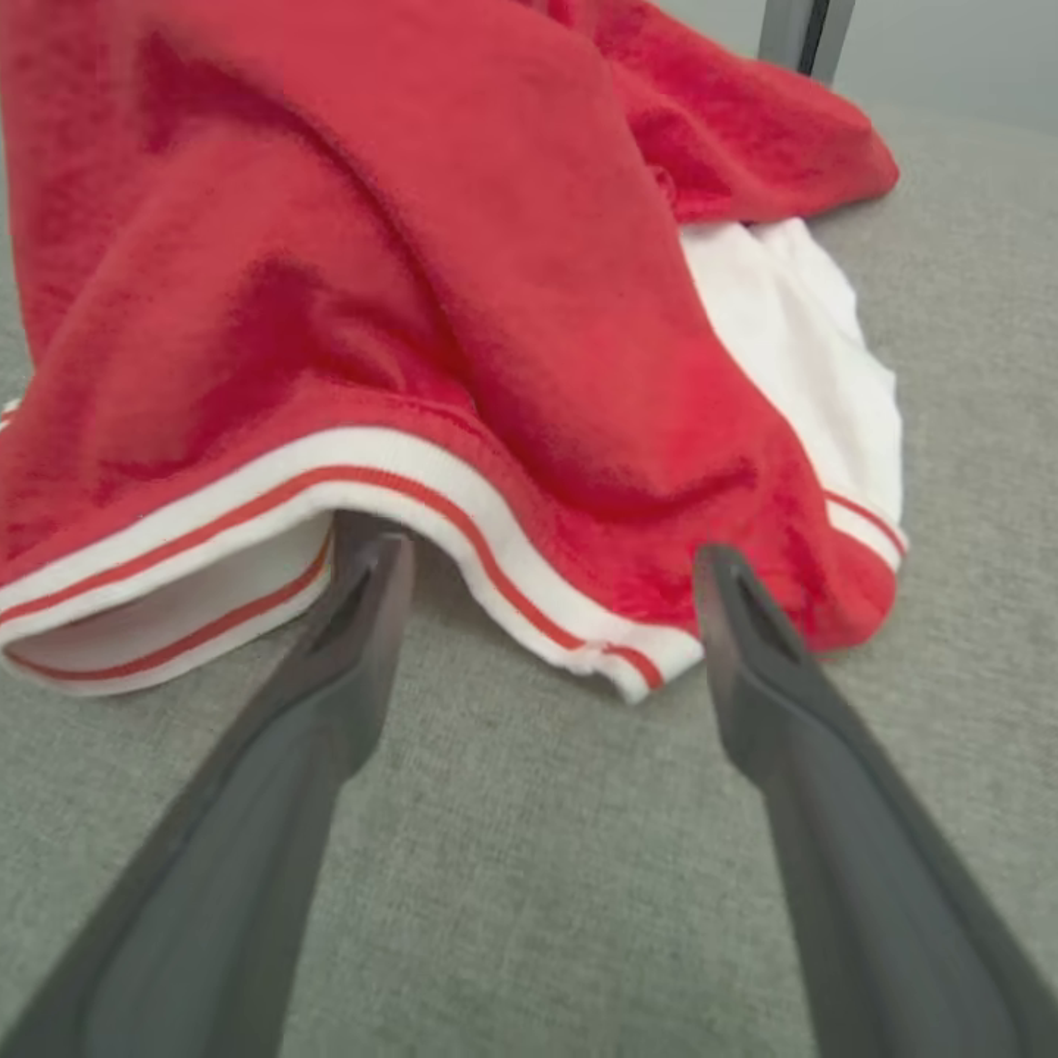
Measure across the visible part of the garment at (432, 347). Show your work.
True size ≈ 18.9 cm
Opposite edges: (29, 343), (864, 352)
Size in pixels = √((864 − 29)² + (352 − 343)²) = 835 px
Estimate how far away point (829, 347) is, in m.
0.18
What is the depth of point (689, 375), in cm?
15.1
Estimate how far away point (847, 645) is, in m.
0.14
